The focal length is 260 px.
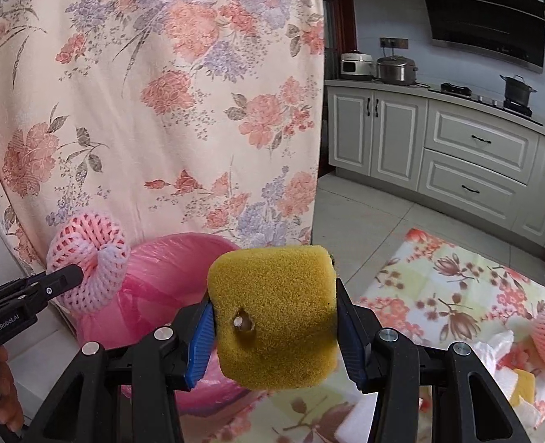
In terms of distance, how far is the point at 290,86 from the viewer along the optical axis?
0.495 metres

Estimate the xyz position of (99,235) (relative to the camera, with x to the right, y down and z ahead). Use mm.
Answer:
(-148, 11, 181)

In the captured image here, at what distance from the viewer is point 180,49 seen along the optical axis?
0.305 m

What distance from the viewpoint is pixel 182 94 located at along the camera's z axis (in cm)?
34.0

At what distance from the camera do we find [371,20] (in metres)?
1.569

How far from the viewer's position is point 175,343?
2.82 inches

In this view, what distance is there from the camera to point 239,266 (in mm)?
102

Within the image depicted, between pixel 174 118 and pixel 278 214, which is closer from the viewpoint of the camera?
pixel 174 118

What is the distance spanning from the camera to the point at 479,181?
1.163 m

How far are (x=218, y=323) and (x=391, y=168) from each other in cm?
181.1

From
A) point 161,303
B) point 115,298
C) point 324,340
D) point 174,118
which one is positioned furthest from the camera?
point 161,303

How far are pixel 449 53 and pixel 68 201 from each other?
2.254 meters

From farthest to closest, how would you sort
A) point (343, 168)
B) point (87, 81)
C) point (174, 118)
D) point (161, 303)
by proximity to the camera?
point (343, 168)
point (161, 303)
point (174, 118)
point (87, 81)

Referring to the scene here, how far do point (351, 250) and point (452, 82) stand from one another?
153.0cm

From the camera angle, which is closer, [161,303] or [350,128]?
[161,303]

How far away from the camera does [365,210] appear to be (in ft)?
5.329

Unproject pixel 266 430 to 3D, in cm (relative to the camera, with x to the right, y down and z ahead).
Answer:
(-0.7, 21.7, 19.9)

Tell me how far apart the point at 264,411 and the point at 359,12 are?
2.595m

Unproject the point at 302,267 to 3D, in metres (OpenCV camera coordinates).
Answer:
(0.012, 0.018, 0.099)

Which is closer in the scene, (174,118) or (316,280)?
(316,280)

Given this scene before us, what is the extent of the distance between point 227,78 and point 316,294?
0.427 meters

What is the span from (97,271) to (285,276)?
16.9 centimetres

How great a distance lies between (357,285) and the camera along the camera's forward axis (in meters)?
1.122
